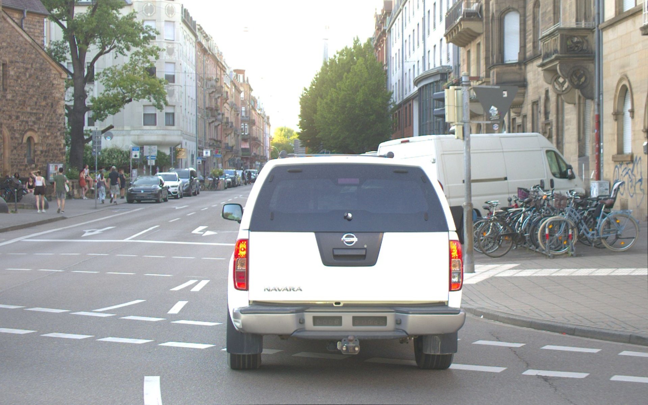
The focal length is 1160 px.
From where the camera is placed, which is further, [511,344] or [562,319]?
[562,319]

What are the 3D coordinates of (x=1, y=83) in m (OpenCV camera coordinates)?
(-15.73, -5.59, 56.86)

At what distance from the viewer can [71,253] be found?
78.7ft

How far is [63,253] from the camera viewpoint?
23994 mm

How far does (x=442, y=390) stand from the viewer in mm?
8635

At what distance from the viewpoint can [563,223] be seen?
21.1m

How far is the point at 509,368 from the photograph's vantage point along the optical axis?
382 inches

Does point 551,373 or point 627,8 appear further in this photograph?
point 627,8

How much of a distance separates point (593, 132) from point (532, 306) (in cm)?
2280

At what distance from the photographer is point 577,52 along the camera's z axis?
3382cm

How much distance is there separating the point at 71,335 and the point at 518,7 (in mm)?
35712

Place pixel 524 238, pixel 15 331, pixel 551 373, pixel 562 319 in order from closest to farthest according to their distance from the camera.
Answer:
pixel 551 373
pixel 15 331
pixel 562 319
pixel 524 238

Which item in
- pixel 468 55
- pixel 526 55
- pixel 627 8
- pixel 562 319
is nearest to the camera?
pixel 562 319

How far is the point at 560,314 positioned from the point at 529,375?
13.2 ft

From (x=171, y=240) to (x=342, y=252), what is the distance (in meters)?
19.8

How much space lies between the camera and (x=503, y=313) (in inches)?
538

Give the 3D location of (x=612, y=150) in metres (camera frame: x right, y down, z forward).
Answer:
(8.27, -1.37, 32.95)

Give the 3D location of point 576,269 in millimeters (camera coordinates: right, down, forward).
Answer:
(4040, 1115, 18319)

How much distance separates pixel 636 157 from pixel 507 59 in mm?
15252

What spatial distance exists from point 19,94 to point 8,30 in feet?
12.4

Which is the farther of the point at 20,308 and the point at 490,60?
the point at 490,60

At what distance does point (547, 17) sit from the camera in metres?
42.7

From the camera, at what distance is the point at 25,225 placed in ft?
119
